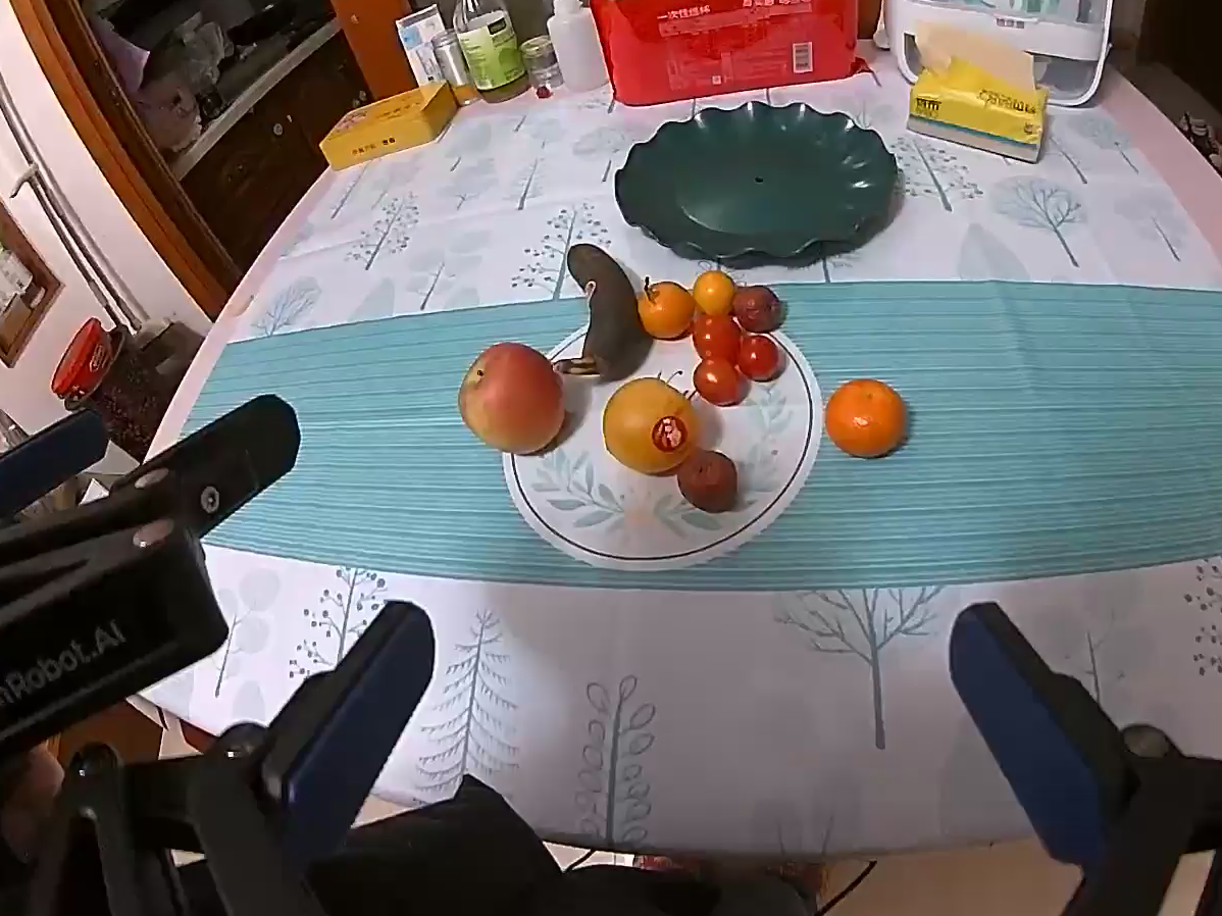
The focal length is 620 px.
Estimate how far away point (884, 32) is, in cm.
67.8
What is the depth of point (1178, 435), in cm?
32.5
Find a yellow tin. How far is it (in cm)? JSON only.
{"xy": [388, 128], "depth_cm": 68.9}
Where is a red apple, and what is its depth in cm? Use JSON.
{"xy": [512, 399], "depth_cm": 36.0}
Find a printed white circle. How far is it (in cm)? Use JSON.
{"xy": [587, 520], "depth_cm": 36.1}
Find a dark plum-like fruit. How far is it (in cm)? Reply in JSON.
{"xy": [706, 481], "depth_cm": 33.7}
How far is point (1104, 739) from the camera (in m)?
0.067
